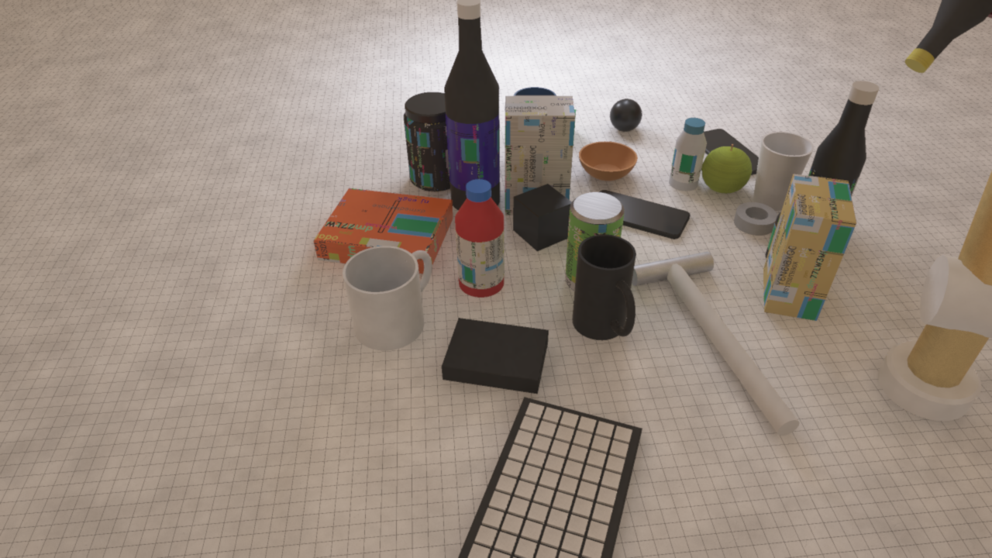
[request] Can you tell how far the bowl at [607, 160] is from the camera?
[reply] About 1.140 m
[request] Which is closer: the jar at [427, 141], the mug at [390, 308]?
[reply] The mug
[request] How much distance lies between the point at [397, 308] and the phone at [652, 216], point to point?
[reply] About 0.430 m
